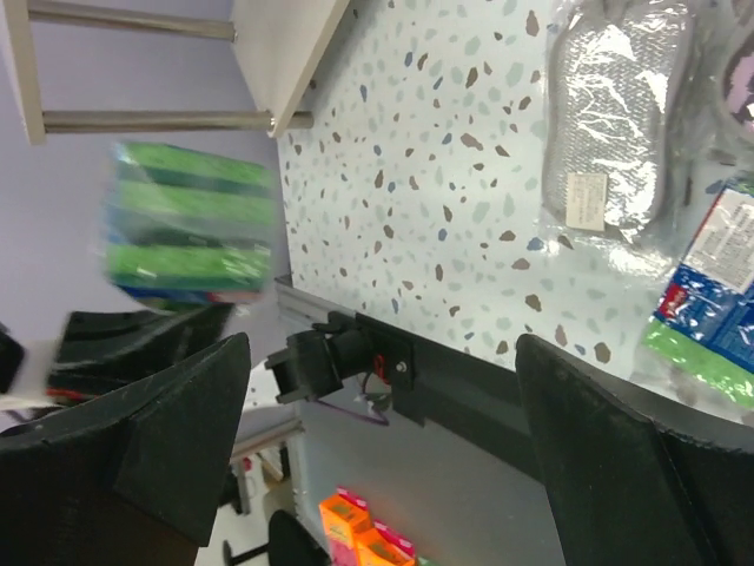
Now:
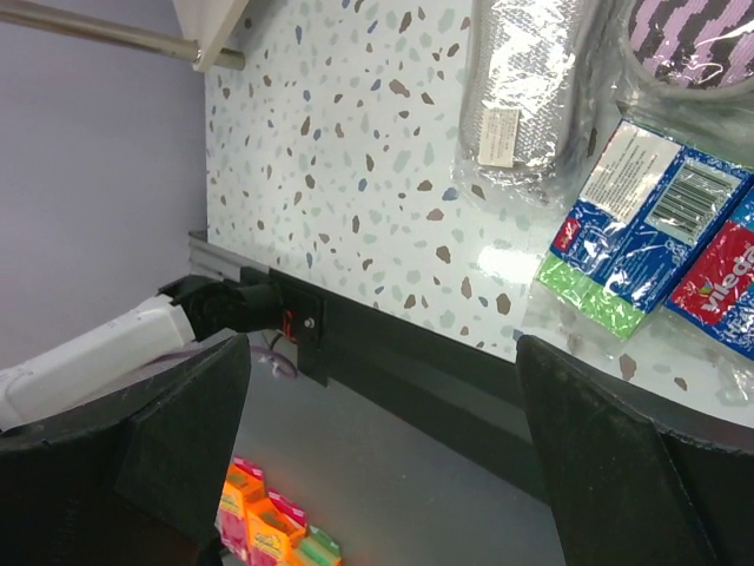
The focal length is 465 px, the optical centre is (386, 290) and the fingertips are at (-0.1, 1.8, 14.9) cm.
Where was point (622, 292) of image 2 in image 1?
[740, 361]
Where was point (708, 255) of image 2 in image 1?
out of view
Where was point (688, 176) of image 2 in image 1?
out of view
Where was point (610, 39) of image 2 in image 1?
[701, 96]
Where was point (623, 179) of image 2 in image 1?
[733, 248]
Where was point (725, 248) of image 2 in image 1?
out of view
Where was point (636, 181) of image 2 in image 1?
[748, 249]
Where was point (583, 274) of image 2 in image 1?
[694, 341]
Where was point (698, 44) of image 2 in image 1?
out of view
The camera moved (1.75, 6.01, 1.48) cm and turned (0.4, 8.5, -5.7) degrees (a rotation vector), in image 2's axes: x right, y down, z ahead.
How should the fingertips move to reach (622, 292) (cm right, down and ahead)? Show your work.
In image 1: (740, 361)
Lens distortion: small
Corrected for the turn = (740, 361) rotated by (-0.4, -8.5, 5.7) degrees = (634, 386)
Parallax in y = 386 - 292 = 94 px
Pixels from centre = 386 - 290 = 96 px
Depth = (focal length * move down - pixels from centre * move ahead) / parallax = (465 * 6.01 - 96 * 1.48) / 94 = (2794.65 - 142.08) / 94 = 2652.57 / 94 = 28.2 cm
Right of the camera = (x - centre x) * depth / focal length = (622 - 386) * 28.2 / 465 = 14.3 cm
Down from the camera = (y - centre y) * depth / focal length = (292 - 290) * 28.2 / 465 = 0.1 cm
From the fingertips = (right, down, depth) - fingertips = (14.3, 0.1, 28.2) - (-0.1, 1.8, 14.9) = (14.4, -1.7, 13.3) cm
Between the fingers? no
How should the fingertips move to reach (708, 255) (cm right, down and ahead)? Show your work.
In image 1: out of view, so can't triangulate
Depth ~ 24.5 cm
Right of the camera ~ 17.2 cm
Down from the camera ~ -1.9 cm
From the fingertips = (right, down, depth) - fingertips = (17.2, -1.9, 24.5) - (-0.1, 1.8, 14.9) = (17.3, -3.7, 9.6) cm
Between the fingers? no
